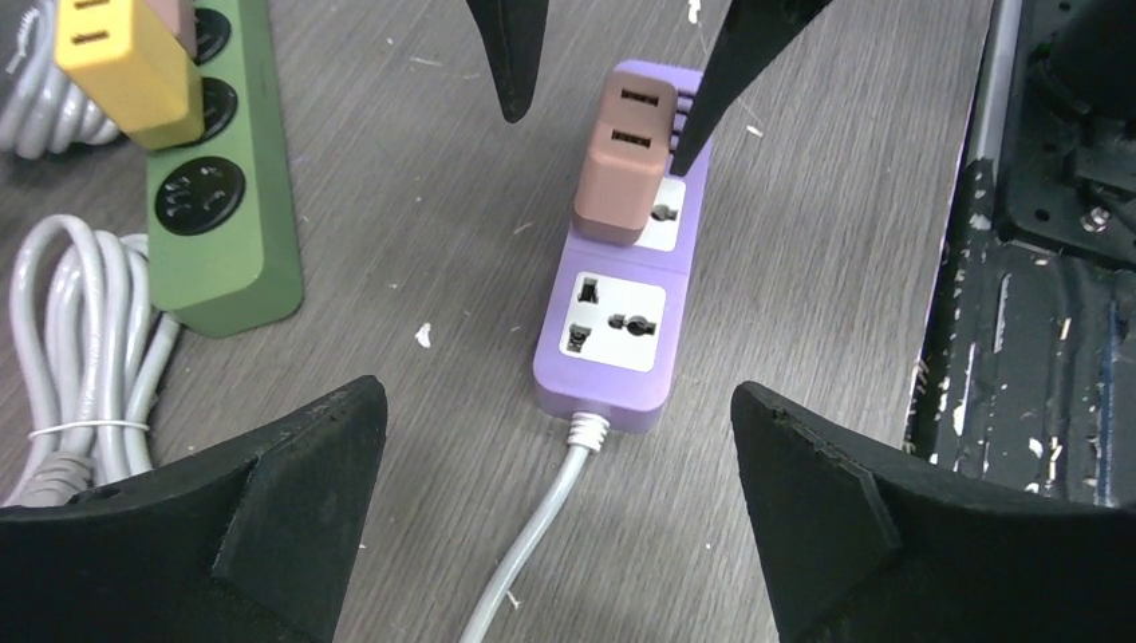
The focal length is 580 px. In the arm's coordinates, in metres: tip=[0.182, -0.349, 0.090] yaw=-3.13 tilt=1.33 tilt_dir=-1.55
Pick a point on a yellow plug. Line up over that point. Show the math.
Yellow plug: at (119, 54)
Where the gripper would land: (563, 454)
Gap right in the picture ≈ -0.152 m
Gap up in the picture ≈ 0.121 m
Picture right, in the arm's axes = (cos(yaw), sin(yaw)) = (cos(-3.13), sin(-3.13)) = (-1.000, -0.012)
Picture up, in the arm's axes = (-sin(yaw), cos(yaw)) = (0.012, -1.000)
Move = gap right · picture right + gap up · picture up = -0.152 · (-1.000, -0.012) + 0.121 · (0.012, -1.000) = (0.153, -0.119) m
Target = tip + move = (0.182, -0.349) + (0.153, -0.119) = (0.335, -0.468) m
Length of the move = √(0.153² + (-0.119)²) = 0.194 m
Lined up to begin with (within 0.02 m)? 0.194 ≥ 0.02, so no
